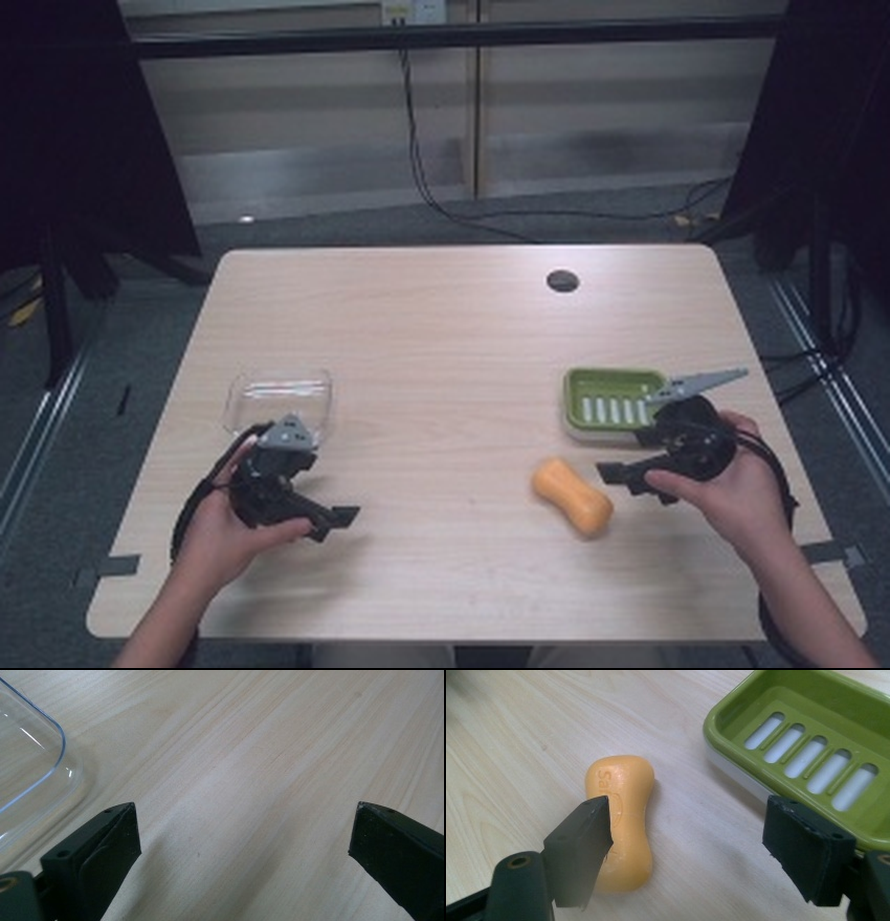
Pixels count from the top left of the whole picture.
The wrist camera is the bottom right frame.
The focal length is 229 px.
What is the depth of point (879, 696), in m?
0.14
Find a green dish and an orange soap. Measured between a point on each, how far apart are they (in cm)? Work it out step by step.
Green dish: at (814, 749), depth ≈ 16.2 cm
Orange soap: at (620, 822), depth ≈ 13.7 cm
Difference in the image plane ≈ 14.2 cm
Depth difference = 16.2 − 13.7 = 2.5 cm
Straight-line distance = √(difference in the image plane² + depth difference²) = √(14.2² + 2.5²) = 14.4 cm
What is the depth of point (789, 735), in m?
0.17
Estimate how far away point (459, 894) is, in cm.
16.9
